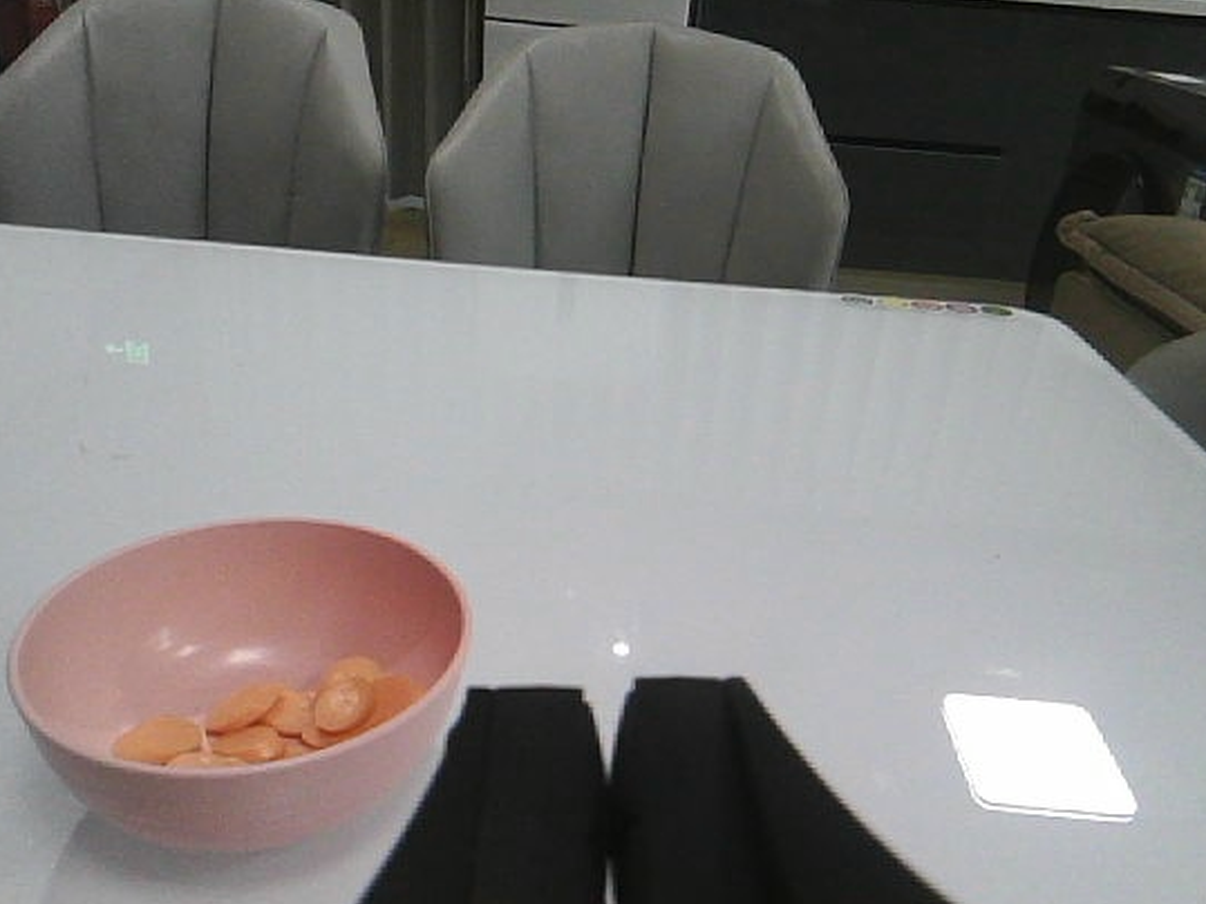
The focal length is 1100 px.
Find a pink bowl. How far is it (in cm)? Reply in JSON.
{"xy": [189, 616], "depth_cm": 38.3}
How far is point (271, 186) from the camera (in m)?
1.302
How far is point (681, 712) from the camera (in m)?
0.116
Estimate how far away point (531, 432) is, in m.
0.616
